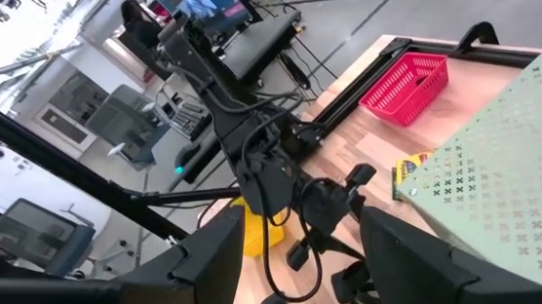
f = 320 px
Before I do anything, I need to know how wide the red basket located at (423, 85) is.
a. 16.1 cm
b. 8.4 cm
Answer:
a
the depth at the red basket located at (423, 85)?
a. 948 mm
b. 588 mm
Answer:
b
